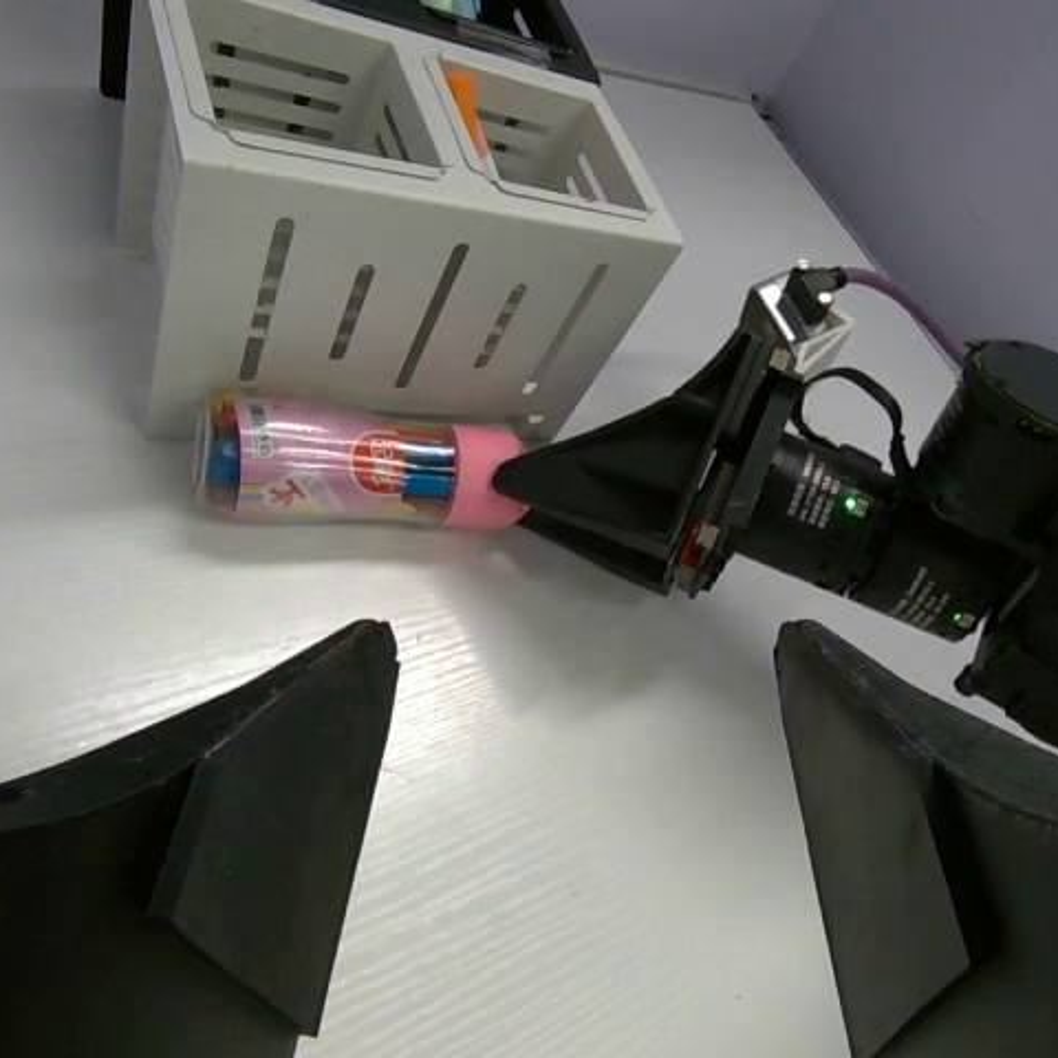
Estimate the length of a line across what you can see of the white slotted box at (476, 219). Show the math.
Real size: about 23.2 cm
Endpoints: (119, 215), (670, 222)
Size in pixels = sqrt((670 - 119)^2 + (222 - 215)^2) = 551 px
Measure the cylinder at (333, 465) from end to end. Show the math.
Real size: about 11.1 cm
Endpoints: (197, 450), (490, 484)
Size in pixels = sqrt((490 - 197)^2 + (484 - 450)^2) = 295 px
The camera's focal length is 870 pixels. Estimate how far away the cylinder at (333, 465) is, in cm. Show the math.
Depth = focal length * real size / size in pixels = 870 * 11.1 / 295 = 32.7 cm
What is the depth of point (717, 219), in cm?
65.8
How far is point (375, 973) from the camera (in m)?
0.271
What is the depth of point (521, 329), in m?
0.358
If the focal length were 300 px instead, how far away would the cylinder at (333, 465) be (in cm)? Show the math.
Depth = focal length * real size / size in pixels = 300 * 11.1 / 295 = 11.3 cm
